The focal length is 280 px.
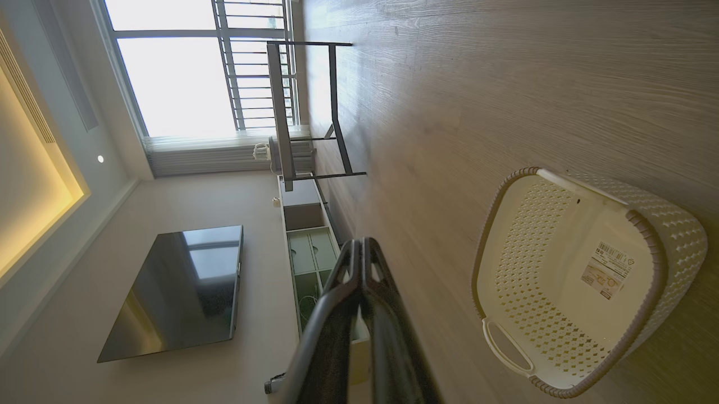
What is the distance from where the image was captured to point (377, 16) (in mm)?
1263

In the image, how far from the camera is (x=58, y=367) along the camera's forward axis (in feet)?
4.742

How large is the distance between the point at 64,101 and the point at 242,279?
7.631 ft

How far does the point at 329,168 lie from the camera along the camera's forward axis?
2.771 m

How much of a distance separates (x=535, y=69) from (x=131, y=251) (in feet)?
9.407

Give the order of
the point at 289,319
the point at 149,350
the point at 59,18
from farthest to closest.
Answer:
the point at 59,18 → the point at 289,319 → the point at 149,350

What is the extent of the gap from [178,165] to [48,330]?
2.145 meters

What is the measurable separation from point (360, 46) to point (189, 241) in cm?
193.3

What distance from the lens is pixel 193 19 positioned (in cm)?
301.3

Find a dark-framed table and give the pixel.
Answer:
[281, 112]

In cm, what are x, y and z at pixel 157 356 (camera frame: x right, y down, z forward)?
(-114.5, 88.1, 154.9)

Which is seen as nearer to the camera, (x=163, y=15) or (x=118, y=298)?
(x=118, y=298)

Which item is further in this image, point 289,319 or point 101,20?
point 101,20

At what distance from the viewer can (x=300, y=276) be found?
1.661 metres

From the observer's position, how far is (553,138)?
49.8 centimetres

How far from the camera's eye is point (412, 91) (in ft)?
3.308

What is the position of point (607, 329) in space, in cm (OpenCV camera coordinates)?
(38.5, 19.7, 41.6)

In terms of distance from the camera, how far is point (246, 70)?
3.367 m
